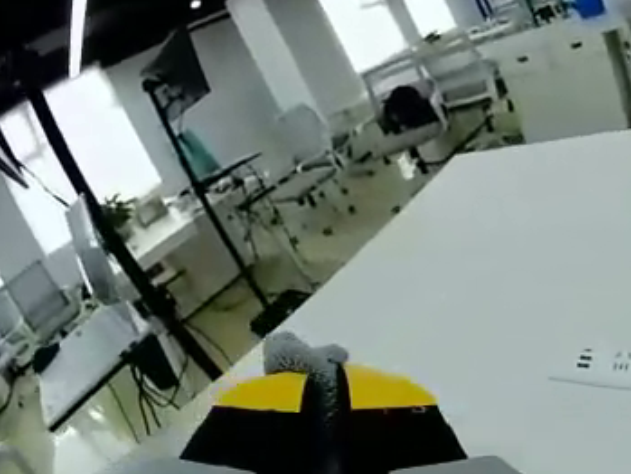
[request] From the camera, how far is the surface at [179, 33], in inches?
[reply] The surface at [179, 33] sits about 57.7 in away.
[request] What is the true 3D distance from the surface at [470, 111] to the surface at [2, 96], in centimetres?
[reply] Roughly 497.7 cm.
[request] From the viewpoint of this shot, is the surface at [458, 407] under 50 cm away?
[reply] Yes.
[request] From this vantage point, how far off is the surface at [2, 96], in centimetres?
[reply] 317.0 cm or so.
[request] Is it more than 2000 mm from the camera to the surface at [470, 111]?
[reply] Yes.
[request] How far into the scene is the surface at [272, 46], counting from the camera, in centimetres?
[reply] That's 395.5 cm.
